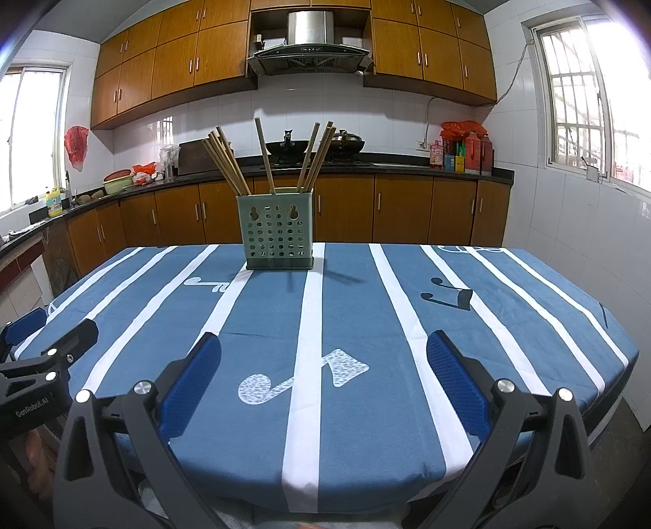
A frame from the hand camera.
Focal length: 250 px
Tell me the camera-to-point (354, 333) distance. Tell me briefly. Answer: It's roughly 29.9 cm from the lens.
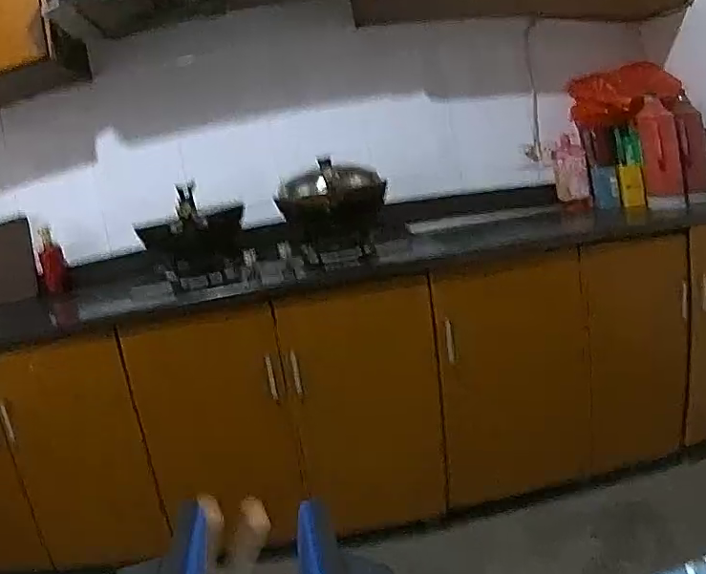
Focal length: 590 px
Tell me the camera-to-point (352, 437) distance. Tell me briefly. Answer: It's roughly 143.6 cm from the lens.
